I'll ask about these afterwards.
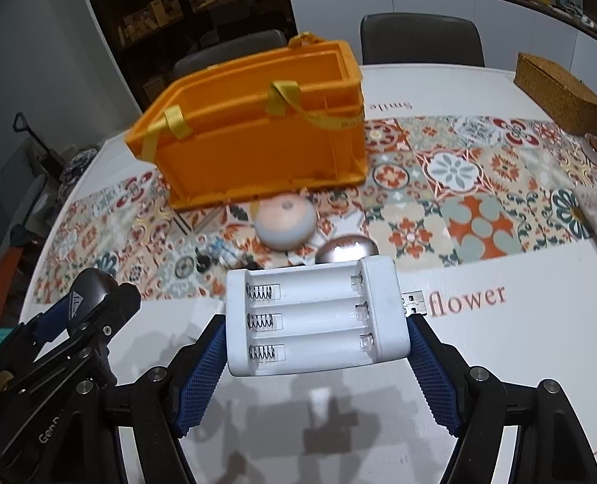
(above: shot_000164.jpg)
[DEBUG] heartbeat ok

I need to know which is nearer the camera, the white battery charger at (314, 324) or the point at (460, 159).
white battery charger at (314, 324)

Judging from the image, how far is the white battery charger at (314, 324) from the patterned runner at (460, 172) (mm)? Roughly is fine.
336

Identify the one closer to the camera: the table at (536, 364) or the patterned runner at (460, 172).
table

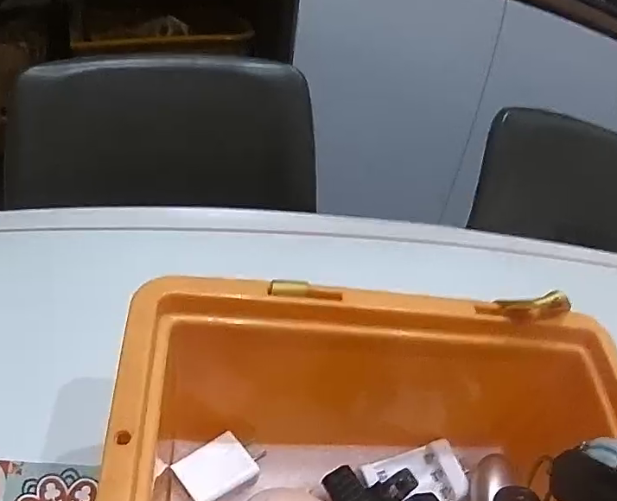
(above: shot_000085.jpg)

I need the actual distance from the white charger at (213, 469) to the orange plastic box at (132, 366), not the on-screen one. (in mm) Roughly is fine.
118

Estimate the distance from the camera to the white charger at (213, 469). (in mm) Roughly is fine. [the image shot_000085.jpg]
304

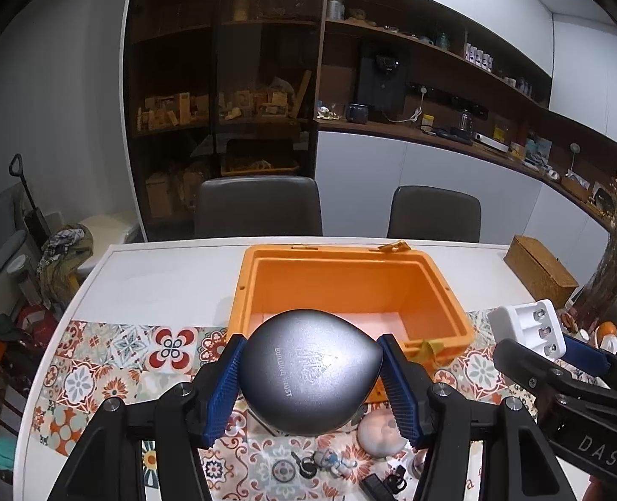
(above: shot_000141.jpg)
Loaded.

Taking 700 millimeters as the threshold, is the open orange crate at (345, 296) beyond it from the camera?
no

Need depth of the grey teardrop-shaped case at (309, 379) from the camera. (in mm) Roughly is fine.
87

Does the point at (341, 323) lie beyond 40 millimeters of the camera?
yes

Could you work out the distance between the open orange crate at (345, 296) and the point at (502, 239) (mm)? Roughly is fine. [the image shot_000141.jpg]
1596

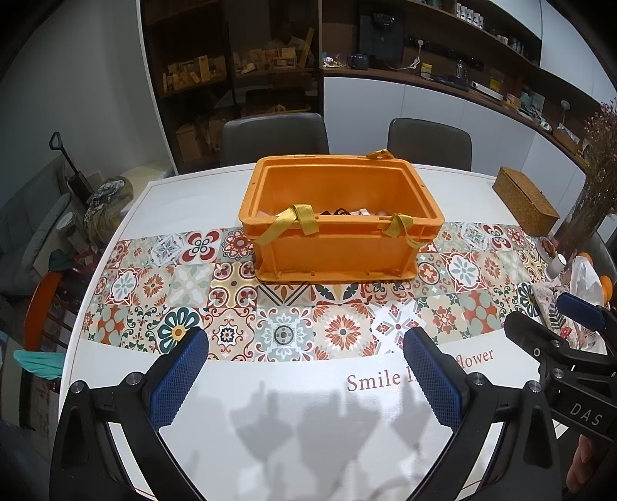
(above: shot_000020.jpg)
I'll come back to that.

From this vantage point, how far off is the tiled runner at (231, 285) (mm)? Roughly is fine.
417

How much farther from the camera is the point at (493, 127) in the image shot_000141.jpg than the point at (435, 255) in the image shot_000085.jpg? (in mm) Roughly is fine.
810

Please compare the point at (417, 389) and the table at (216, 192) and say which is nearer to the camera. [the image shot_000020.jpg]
point at (417, 389)

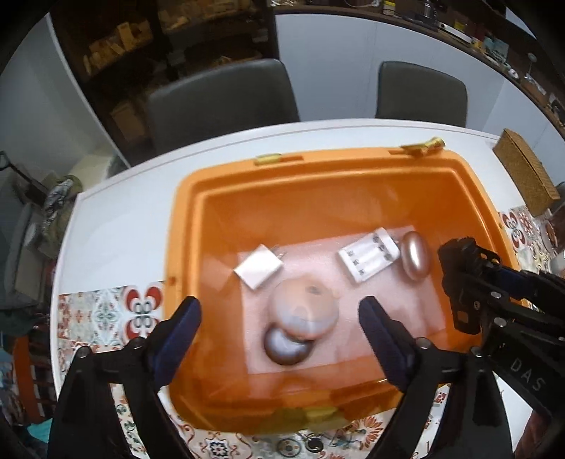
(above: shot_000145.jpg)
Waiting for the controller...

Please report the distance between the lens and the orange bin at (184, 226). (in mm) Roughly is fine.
150

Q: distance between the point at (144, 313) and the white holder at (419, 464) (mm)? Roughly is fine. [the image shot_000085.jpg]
226

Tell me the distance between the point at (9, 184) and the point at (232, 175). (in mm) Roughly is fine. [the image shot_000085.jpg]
280

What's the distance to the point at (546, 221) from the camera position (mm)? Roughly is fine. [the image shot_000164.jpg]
253

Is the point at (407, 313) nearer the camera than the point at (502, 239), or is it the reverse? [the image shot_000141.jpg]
point at (407, 313)

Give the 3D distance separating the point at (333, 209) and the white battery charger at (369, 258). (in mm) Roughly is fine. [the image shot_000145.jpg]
86

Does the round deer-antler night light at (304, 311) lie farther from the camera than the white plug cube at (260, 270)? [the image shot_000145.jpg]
no

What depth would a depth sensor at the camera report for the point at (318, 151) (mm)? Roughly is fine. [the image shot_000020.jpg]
778

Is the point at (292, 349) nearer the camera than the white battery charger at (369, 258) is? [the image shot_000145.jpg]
yes

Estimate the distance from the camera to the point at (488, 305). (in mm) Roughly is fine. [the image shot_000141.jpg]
518

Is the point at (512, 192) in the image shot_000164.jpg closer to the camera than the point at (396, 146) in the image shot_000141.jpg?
yes

